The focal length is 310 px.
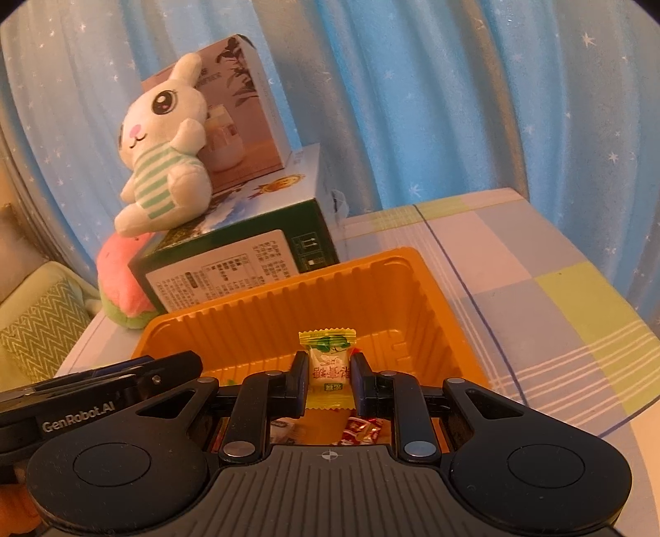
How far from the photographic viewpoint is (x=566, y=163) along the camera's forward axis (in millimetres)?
428

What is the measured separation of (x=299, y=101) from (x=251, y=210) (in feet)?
0.90

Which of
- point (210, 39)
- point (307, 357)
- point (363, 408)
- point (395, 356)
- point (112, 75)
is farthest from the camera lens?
point (112, 75)

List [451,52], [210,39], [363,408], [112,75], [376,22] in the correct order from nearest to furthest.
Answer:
[363,408]
[451,52]
[376,22]
[210,39]
[112,75]

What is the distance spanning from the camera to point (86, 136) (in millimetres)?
626

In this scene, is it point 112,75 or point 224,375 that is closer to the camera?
point 224,375

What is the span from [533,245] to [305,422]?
1.021 feet

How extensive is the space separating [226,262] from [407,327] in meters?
0.17

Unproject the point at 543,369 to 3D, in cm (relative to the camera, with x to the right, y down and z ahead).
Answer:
(16.7, 6.5, 19.3)

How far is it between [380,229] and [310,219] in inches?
8.10

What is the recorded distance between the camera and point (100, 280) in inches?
14.37

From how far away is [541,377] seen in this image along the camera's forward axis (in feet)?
0.62

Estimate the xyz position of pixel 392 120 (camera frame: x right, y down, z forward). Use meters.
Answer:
(0.115, -0.303, 0.500)

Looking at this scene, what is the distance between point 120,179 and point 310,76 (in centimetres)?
65.6

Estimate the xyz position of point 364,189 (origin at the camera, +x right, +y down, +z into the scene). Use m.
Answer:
(0.056, -0.161, 0.497)

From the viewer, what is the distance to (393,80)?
0.45 meters

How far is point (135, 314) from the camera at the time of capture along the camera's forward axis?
0.32m

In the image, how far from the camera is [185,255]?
0.853ft

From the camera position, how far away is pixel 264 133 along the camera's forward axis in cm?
32.6

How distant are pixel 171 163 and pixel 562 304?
0.39 m

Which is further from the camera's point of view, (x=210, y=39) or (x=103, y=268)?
(x=210, y=39)

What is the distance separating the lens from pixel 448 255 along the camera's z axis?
34.0 centimetres

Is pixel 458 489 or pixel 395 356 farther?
pixel 395 356
